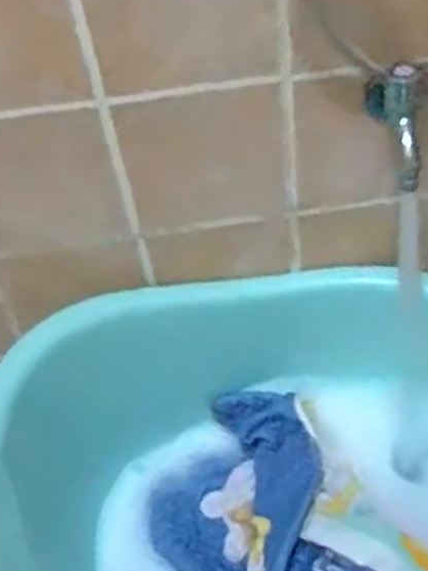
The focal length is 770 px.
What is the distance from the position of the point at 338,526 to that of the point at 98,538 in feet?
0.892

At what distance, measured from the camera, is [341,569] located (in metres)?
0.720

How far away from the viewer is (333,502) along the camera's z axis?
2.649 ft

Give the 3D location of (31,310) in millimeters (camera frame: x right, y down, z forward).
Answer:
(-192, 28, 835)

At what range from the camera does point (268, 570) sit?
74.5 centimetres

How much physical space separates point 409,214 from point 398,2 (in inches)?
6.87

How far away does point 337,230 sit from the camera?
0.826 metres

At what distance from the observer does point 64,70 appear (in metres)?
0.628

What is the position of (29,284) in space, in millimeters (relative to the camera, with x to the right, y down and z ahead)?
(-189, 1, 812)

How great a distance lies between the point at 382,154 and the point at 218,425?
38.9 cm

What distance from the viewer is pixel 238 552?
81.0cm

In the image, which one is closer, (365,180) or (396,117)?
(396,117)

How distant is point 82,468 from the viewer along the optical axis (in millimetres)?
841

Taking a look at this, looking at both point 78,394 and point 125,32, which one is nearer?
point 125,32

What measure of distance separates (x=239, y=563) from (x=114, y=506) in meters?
0.164

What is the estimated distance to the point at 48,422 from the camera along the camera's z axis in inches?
30.60

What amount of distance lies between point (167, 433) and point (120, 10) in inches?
19.27

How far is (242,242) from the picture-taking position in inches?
30.55

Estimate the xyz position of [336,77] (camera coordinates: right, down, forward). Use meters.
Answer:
(0.103, -0.173, 0.644)

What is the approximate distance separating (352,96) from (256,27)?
10.6cm
